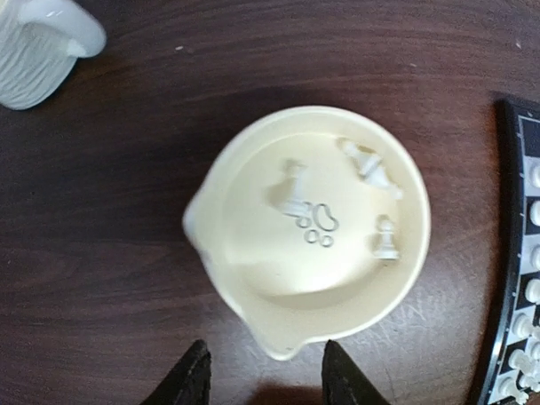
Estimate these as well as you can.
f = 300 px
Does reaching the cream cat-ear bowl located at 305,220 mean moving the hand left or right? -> right
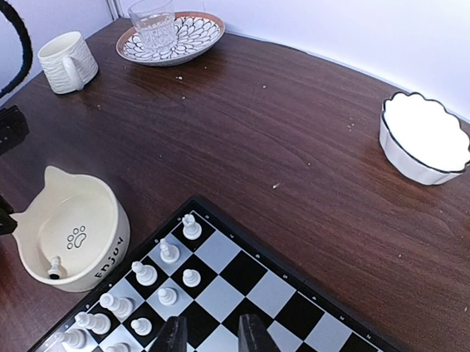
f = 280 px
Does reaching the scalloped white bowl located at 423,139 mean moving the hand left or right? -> right
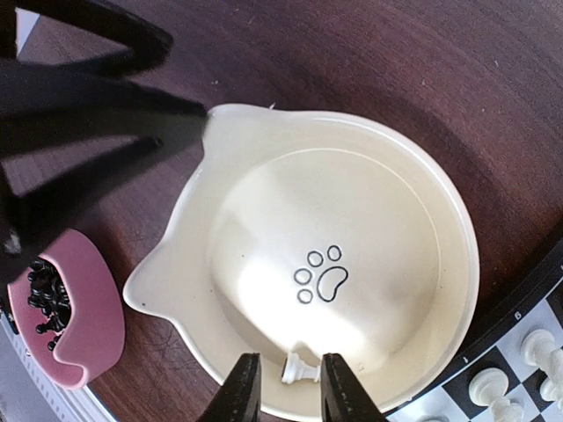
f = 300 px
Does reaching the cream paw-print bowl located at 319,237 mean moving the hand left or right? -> right
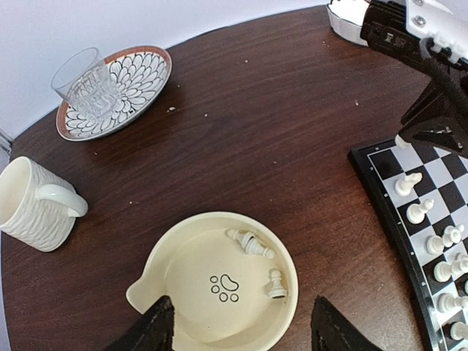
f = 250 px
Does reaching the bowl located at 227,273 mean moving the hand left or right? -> left
